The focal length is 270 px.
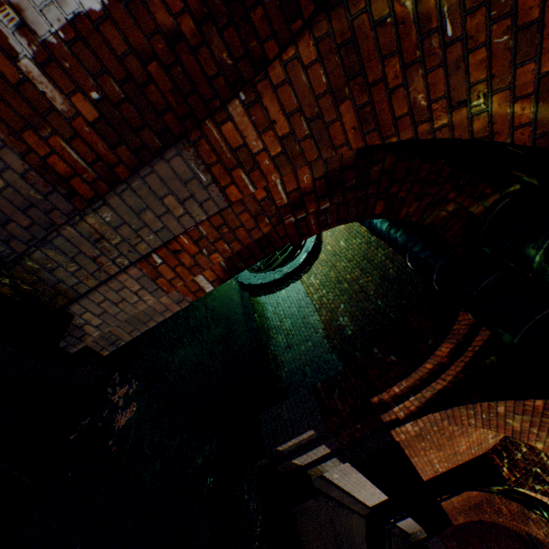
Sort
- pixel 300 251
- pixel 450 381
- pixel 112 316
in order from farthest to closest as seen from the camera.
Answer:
1. pixel 300 251
2. pixel 450 381
3. pixel 112 316

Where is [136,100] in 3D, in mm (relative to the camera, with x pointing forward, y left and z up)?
(1617, 811, 1023)

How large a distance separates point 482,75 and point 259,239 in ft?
5.54

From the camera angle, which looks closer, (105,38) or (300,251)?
(105,38)

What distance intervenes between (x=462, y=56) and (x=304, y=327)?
19.6 ft

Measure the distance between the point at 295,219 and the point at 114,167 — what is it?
4.20ft

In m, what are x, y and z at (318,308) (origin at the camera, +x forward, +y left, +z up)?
(7.00, -1.13, -0.86)

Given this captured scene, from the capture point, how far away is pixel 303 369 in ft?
19.8

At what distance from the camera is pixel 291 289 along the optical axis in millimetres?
8047

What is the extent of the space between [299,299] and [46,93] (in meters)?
6.59

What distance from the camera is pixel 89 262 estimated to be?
1.89 metres

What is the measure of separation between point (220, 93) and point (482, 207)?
7.90 feet

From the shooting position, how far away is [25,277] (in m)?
1.85

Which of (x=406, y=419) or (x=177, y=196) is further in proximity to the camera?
(x=406, y=419)

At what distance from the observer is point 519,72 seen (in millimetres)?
1364

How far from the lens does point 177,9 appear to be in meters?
1.45

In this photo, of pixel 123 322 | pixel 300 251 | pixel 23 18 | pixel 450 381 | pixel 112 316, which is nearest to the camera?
pixel 23 18

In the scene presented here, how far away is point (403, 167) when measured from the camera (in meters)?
2.09

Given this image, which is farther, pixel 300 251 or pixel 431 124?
pixel 300 251

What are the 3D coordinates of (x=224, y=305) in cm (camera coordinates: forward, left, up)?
(774, 141, -88)

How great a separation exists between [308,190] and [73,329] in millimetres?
2189

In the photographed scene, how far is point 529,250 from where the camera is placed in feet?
7.12

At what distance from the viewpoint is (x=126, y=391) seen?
3.24 meters
